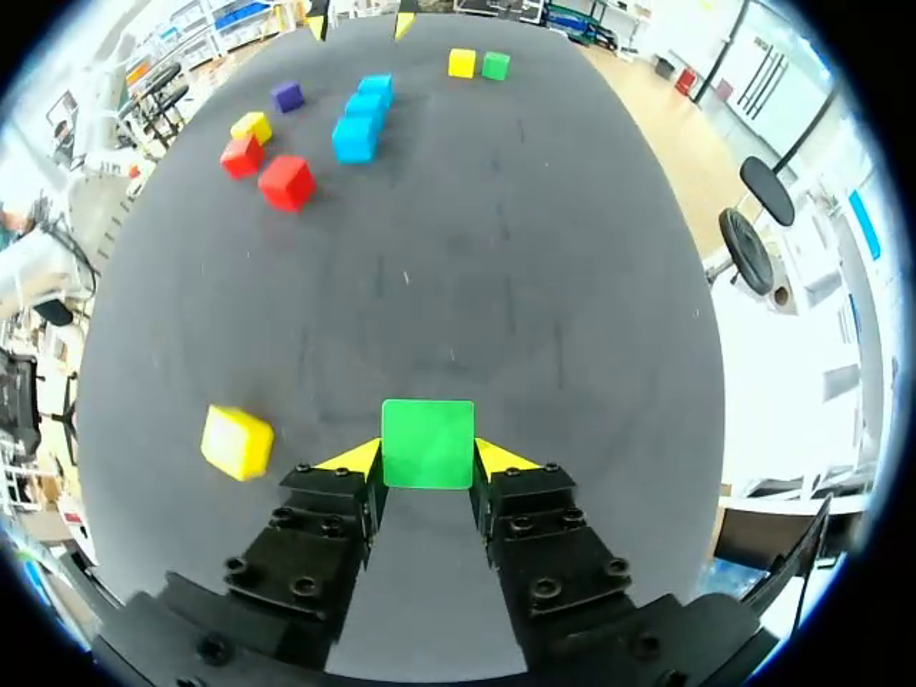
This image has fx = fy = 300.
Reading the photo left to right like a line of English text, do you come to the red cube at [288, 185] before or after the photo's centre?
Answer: before
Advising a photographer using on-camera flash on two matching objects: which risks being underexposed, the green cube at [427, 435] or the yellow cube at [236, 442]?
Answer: the yellow cube
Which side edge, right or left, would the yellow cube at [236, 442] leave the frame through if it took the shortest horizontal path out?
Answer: left
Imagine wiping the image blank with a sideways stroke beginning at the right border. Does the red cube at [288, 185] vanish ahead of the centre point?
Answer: no
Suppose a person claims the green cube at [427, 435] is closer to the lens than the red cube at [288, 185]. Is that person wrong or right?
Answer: right
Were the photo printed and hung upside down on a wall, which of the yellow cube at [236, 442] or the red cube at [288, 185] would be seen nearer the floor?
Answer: the red cube
